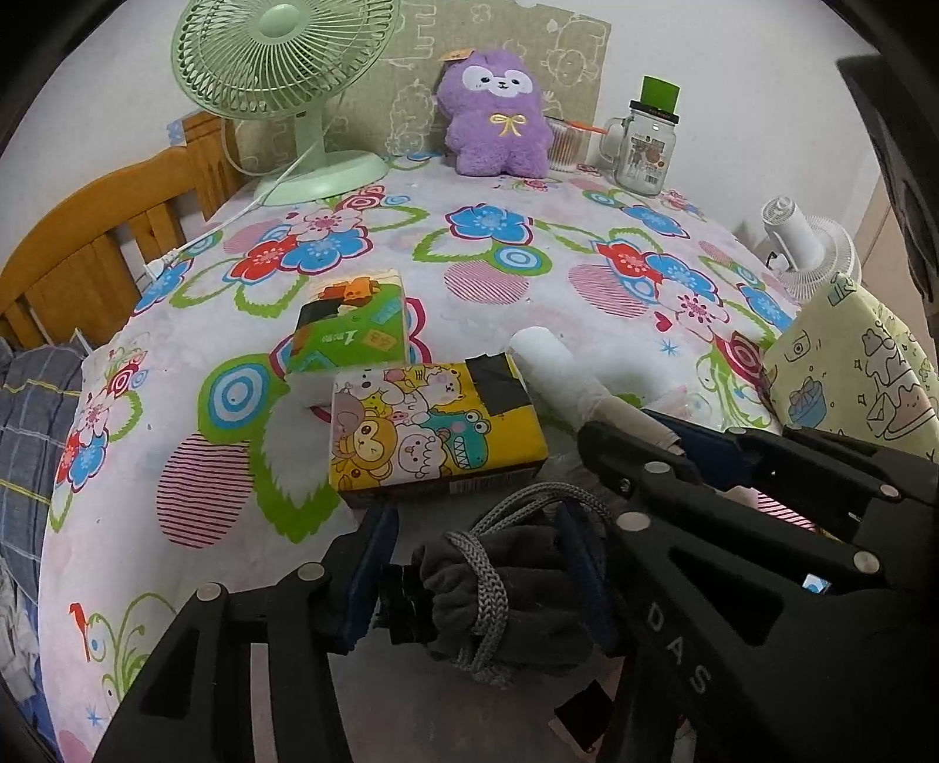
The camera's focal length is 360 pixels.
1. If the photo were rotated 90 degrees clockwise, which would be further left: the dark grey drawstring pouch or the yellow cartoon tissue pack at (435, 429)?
the dark grey drawstring pouch
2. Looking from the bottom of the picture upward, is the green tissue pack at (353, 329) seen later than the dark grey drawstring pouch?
yes
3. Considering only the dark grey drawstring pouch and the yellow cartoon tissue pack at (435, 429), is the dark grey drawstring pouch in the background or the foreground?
the foreground
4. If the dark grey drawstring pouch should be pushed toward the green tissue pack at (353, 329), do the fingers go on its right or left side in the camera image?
right
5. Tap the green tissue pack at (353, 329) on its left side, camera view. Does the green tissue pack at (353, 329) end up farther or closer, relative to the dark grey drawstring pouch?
closer
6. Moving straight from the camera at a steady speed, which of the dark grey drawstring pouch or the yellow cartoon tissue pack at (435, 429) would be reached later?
the yellow cartoon tissue pack
